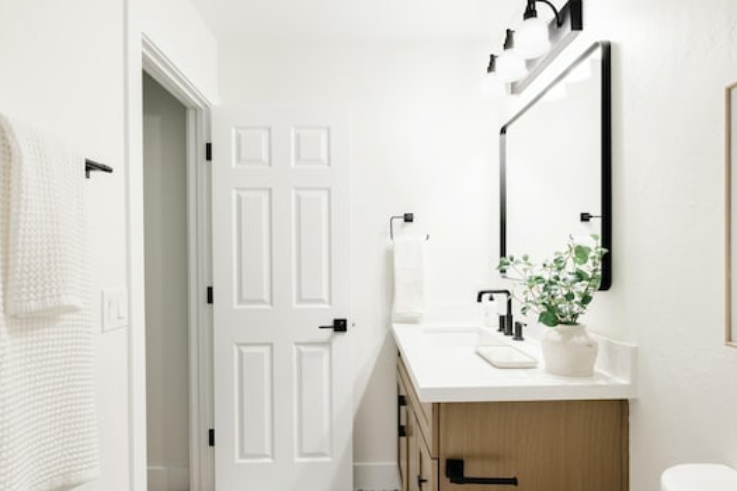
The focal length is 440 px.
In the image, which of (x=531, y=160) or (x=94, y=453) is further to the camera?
(x=531, y=160)

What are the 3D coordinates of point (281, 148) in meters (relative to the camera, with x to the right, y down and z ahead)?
(-0.45, -0.50, 2.29)

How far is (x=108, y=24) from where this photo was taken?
1.32 meters

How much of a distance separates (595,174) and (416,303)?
45.2 inches

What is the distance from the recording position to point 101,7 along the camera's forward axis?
4.24 ft

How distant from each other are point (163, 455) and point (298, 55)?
229cm

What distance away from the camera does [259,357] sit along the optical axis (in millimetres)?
2252

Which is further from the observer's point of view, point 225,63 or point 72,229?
point 225,63

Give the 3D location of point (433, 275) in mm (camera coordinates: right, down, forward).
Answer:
(350, 167, 2413)

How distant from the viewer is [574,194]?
153 centimetres

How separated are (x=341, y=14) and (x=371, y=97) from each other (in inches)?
16.8

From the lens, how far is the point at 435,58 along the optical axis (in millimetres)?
2443

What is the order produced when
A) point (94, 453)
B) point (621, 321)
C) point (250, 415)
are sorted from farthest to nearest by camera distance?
point (250, 415), point (621, 321), point (94, 453)

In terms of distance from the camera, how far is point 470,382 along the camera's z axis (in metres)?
1.25

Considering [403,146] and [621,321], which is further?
[403,146]

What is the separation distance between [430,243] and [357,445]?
3.85 feet

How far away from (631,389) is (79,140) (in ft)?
5.33

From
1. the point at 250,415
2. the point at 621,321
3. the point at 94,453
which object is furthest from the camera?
the point at 250,415

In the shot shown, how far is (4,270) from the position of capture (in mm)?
766

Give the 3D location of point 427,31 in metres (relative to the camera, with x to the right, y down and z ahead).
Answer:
(0.30, -1.10, 2.34)

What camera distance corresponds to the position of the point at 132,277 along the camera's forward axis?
141 cm

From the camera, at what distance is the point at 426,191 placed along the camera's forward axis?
243 centimetres

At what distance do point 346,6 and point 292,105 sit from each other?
0.53 metres
